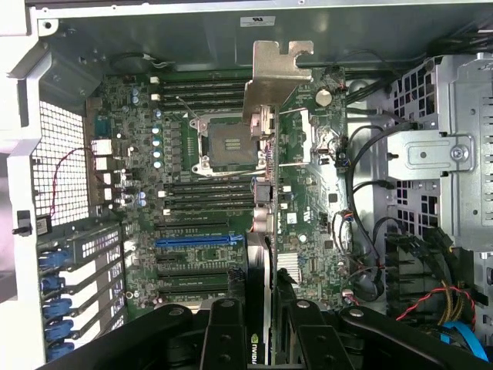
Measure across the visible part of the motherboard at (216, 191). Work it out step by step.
Actual size ≈ 29.2 cm
Endpoints: (102, 198), (343, 184)
Apparent size = √((343 - 102)² + (198 - 184)²) = 241 px
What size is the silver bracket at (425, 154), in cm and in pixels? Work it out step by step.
Actual size ≈ 8.5 cm
Endpoints: (388, 156), (473, 153)
Apparent size = √((473 - 388)² + (156 - 153)²) = 85 px
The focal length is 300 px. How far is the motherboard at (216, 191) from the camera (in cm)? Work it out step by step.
Depth = focal length · actual size / apparent size = 300 · 29.2 / 241 = 36.3 cm
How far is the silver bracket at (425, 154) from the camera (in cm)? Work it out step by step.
Depth = focal length · actual size / apparent size = 300 · 8.5 / 85 = 30.0 cm
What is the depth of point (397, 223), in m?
0.369
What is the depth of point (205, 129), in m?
0.367
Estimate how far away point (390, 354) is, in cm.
8.9
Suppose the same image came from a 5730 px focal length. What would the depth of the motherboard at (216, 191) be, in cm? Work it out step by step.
Depth = focal length · actual size / apparent size = 5730 · 29.2 / 241 = 694.3 cm
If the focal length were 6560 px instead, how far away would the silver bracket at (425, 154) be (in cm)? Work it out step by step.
Depth = focal length · actual size / apparent size = 6560 · 8.5 / 85 = 656.0 cm
